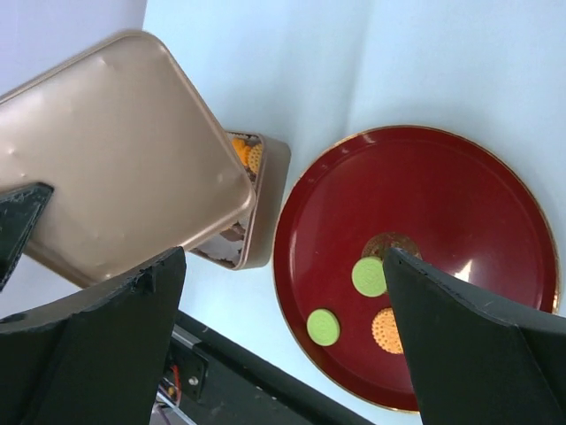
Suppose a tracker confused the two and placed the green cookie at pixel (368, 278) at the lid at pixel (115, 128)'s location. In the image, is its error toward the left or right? Left
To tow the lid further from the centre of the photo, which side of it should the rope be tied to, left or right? Left
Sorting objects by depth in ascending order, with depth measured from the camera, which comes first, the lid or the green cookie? The lid
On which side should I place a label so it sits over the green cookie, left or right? Right
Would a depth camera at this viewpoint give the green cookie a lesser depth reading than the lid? No
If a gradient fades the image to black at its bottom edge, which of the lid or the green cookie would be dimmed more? The green cookie
